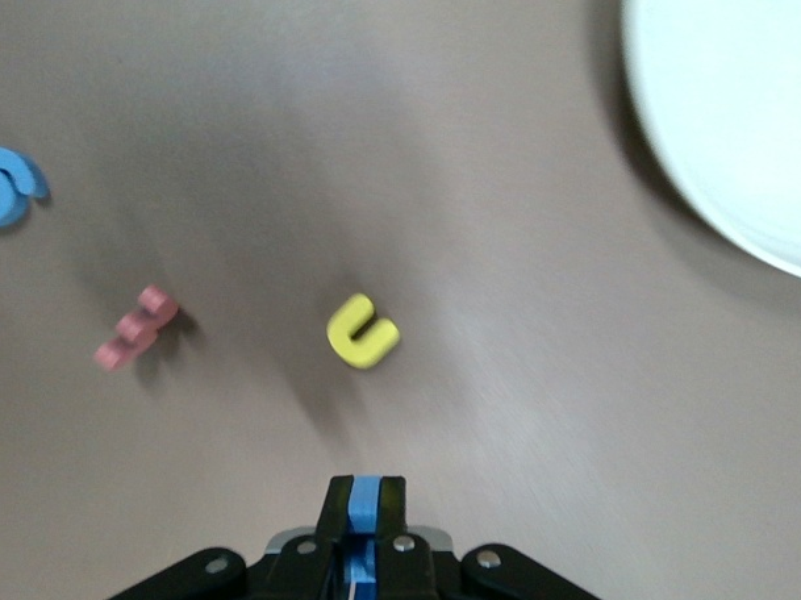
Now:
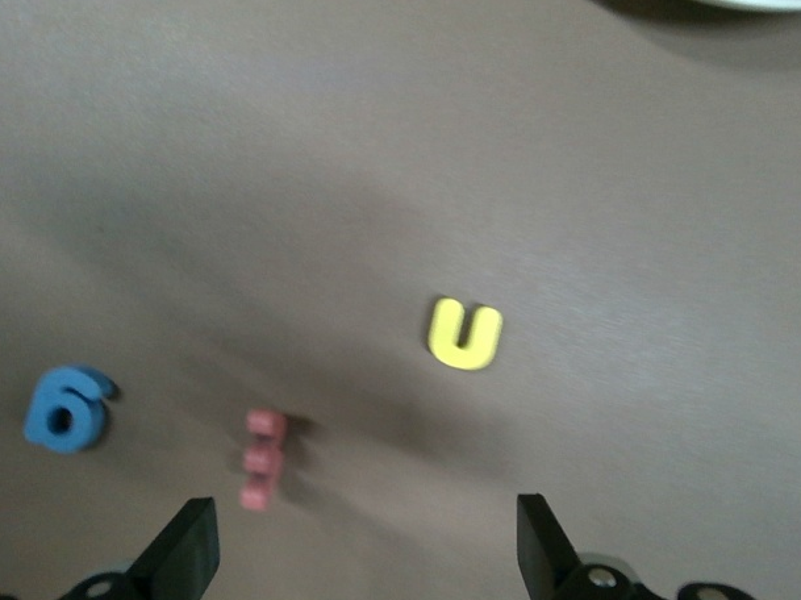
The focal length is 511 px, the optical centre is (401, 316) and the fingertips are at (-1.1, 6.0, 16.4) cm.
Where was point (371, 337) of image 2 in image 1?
[287, 289]
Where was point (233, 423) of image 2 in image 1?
[133, 287]
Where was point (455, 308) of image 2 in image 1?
[366, 307]
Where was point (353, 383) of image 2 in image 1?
[250, 316]
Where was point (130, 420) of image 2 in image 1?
[45, 231]
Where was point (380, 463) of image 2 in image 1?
[234, 389]
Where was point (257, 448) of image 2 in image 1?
[137, 318]
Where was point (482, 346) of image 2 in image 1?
[368, 349]
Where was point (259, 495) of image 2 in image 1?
[113, 357]
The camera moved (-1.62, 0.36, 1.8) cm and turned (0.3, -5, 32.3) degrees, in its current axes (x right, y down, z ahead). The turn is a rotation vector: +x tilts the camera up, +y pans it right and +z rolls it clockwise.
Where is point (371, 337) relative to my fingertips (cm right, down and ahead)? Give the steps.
Match in image 1: (287, 289)
Lens distortion: small
Without the rotation = (287, 289) rotated by (-0.3, 5, -32.3) degrees = (335, 344)
Shift in x = 335 - 371 = -36 px
Pixels from centre = 335 - 401 = -66 px
Depth = (focal length · move right - pixels from centre · move ahead) / shift = (511 · (-1.62) - (-66) · 1.8) / (-36) = (-827.82 - (-118.8)) / (-36) = -709.02 / (-36) = 19.7 cm
Right of the camera = (x - centre x) · depth / focal length = (371 - 401) · 19.7 / 511 = -1.2 cm
Down from the camera = (y - centre y) · depth / focal length = (337 - 316) · 19.7 / 511 = 0.8 cm
From the fingertips = (right, down, depth) - fingertips = (-1.2, 0.8, 19.7) - (-1.1, 6.0, 16.4) = (-0.1, -5.2, 3.3) cm
If I closed now, would that point be between the fingertips? no
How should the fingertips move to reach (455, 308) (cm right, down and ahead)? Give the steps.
Match in image 1: (366, 307)
Lens distortion: small
Without the rotation = (366, 307) rotated by (-0.3, 5, -32.3) degrees = (410, 317)
Shift in x = 410 - 455 = -45 px
Pixels from centre = 410 - 401 = 9 px
Depth = (focal length · move right - pixels from centre · move ahead) / shift = (511 · (-1.62) - 9 · 1.8) / (-45) = (-827.82 - 16.2) / (-45) = -844.02 / (-45) = 18.8 cm
Right of the camera = (x - centre x) · depth / focal length = (455 - 401) · 18.8 / 511 = 2.0 cm
Down from the camera = (y - centre y) · depth / focal length = (308 - 316) · 18.8 / 511 = -0.3 cm
From the fingertips = (right, down, depth) - fingertips = (2.0, -0.3, 18.8) - (-1.1, 6.0, 16.4) = (3.1, -6.3, 2.4) cm
If I closed now, would that point be between the fingertips? no
